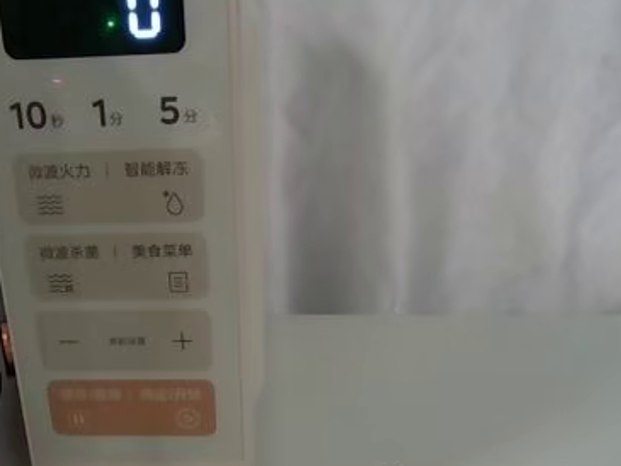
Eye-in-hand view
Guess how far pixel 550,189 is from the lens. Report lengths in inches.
Looks like 22.2 inches.
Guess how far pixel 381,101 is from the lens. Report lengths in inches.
Looks like 21.2 inches.
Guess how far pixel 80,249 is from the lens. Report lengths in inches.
Looks like 8.1 inches.
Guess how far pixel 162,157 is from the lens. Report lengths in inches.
Looks like 7.8 inches.
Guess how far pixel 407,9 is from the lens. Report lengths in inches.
Looks like 20.5 inches.
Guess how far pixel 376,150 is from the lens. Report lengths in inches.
Looks like 21.6 inches.
